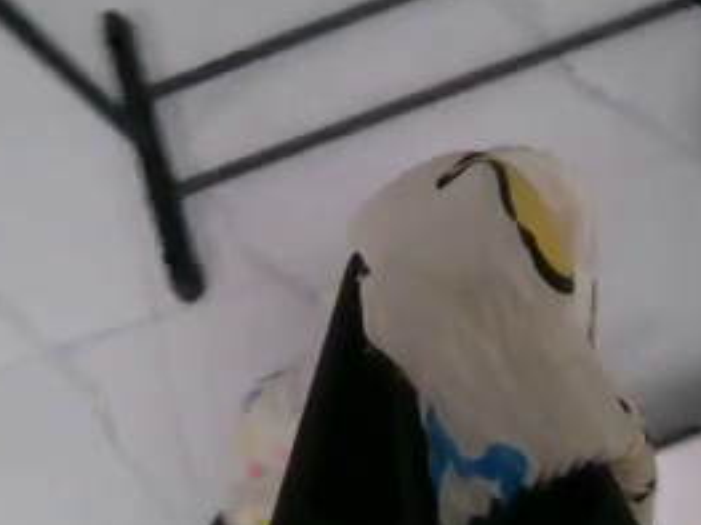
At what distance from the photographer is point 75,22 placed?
1.181 m

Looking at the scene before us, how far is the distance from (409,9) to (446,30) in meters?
0.057

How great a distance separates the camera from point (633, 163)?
102.2cm

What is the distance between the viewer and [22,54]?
3.869ft

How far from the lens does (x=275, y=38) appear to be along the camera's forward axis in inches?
44.09

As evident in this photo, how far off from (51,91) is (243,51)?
0.268 meters

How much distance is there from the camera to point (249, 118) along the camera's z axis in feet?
3.636

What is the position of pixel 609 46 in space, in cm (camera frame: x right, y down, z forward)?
(31.4, -26.1, 106.0)

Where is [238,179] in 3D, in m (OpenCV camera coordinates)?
(-0.139, -0.102, 1.087)

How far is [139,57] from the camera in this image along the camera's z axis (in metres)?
1.153

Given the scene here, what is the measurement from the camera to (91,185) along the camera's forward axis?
1.114m

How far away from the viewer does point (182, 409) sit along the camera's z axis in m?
1.022

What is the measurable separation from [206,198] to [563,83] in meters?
0.459

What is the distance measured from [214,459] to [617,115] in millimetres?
623

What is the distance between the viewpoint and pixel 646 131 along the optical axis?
1.028m

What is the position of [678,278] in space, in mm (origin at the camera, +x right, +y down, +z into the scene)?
(370, 19, 982)

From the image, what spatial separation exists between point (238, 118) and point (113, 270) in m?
0.248
